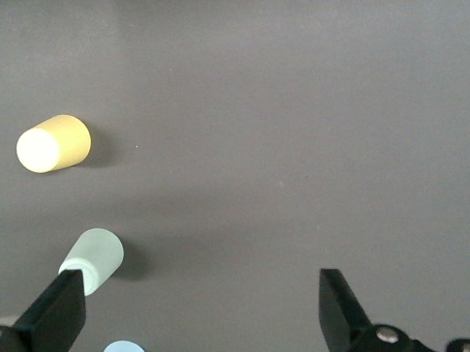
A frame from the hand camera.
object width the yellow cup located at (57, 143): 7 cm
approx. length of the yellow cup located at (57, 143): 10 cm
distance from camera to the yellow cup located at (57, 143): 51 cm
